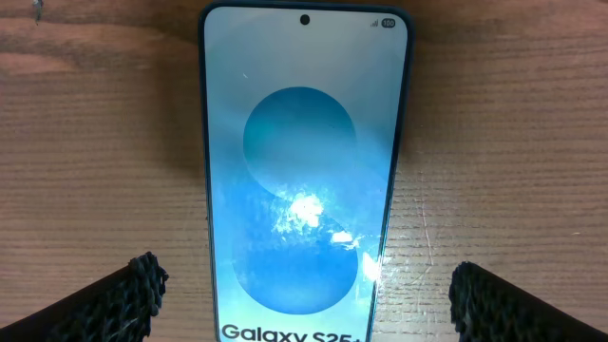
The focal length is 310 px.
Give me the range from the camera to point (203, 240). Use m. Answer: 0.142 meters.
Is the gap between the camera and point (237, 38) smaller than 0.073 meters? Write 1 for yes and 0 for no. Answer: 0
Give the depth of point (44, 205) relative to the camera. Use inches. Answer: 5.5 inches.
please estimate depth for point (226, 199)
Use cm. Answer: 12.5 centimeters.
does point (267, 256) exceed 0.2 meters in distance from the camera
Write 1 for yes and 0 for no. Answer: 0
